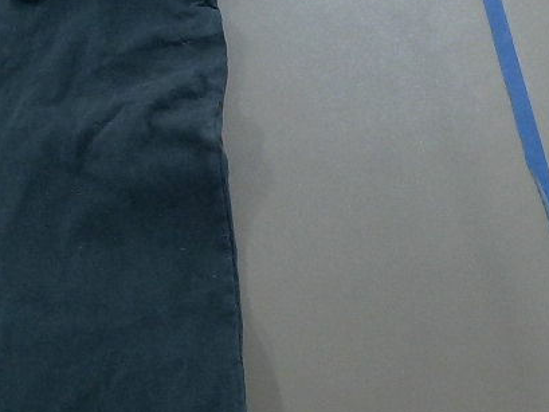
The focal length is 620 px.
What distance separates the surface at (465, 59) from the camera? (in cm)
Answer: 33.8 centimetres.
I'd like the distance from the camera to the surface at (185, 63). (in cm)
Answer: I'd say 35.2 centimetres.
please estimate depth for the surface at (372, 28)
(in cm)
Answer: The depth is 35.0 centimetres.
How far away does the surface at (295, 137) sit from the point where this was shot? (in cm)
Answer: Around 33.7 centimetres.
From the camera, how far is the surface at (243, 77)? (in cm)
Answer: Roughly 35.2 centimetres.
